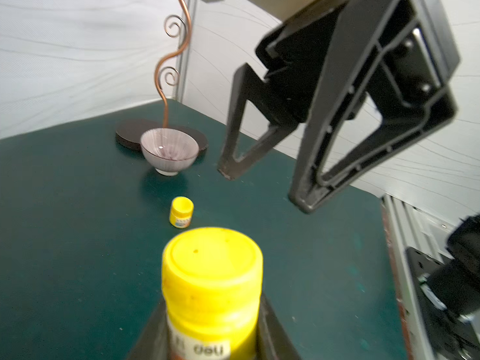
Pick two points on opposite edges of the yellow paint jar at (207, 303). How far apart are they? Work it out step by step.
Actual size ≈ 3.0 cm
Opposite edges: (166, 303), (259, 303)
Apparent size = 259 - 166 = 93 px
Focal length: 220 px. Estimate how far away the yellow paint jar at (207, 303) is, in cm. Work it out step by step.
Distance = focal length * actual size / apparent size = 220 * 3.0 / 93 = 7.1 cm
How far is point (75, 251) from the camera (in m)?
0.278
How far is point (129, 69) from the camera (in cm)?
59.0
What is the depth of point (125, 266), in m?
0.278
